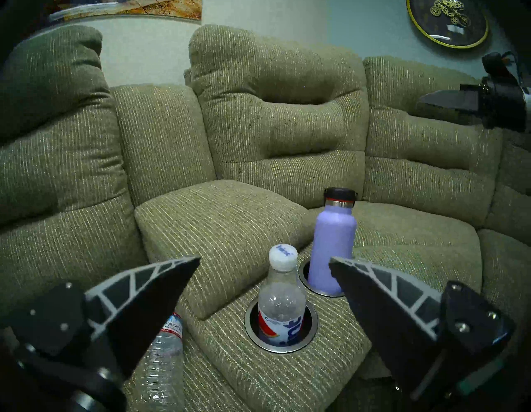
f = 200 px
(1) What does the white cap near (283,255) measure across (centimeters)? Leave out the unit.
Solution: 3.4
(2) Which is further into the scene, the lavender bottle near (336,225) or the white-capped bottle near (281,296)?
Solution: lavender bottle
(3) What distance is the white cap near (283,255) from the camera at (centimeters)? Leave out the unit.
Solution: 23.9
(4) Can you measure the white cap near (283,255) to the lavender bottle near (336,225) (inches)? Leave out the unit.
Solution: 5.7
